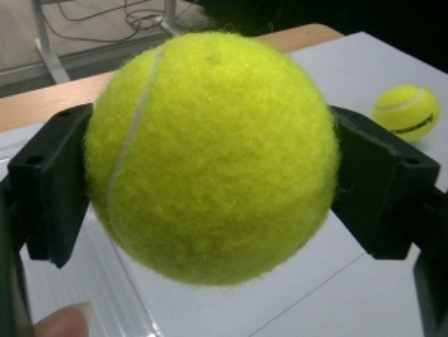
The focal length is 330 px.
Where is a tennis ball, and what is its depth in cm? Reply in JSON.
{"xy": [211, 153], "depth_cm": 7.6}
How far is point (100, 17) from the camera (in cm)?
217.9
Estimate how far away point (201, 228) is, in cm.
7.9
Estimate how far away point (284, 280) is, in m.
0.26
